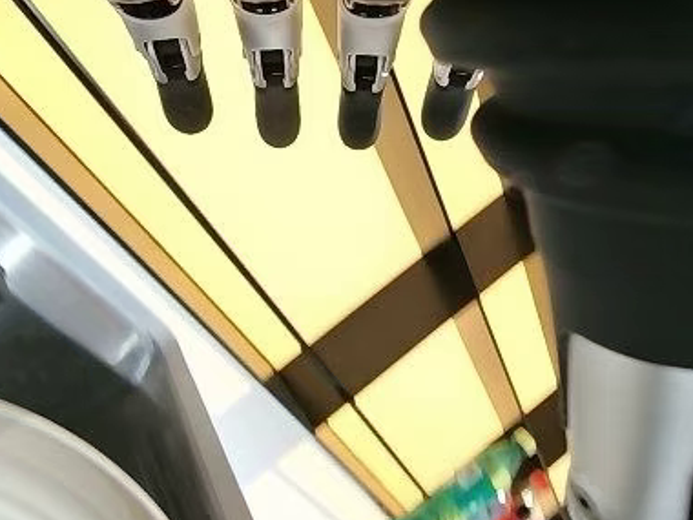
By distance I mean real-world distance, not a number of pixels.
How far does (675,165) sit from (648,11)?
0.014 metres

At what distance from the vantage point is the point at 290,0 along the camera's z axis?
0.128 metres

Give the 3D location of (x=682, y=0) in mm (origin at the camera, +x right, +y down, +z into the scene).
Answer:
(26, -20, 46)

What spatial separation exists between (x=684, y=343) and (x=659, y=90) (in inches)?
1.03

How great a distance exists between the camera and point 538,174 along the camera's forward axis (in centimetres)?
6.2

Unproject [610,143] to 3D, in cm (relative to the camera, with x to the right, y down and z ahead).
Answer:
(2.5, -1.1, 5.7)

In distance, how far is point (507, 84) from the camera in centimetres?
6.1

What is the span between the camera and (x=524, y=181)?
0.214ft

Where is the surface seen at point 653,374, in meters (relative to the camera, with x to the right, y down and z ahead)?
(0.033, 0.012, 0.064)

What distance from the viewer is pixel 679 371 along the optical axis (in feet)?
0.204

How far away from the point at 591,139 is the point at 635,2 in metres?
0.014

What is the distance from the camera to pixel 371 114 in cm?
16.2

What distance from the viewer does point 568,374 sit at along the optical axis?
0.071 metres

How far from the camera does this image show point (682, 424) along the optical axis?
6.5 centimetres

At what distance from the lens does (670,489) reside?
72 millimetres
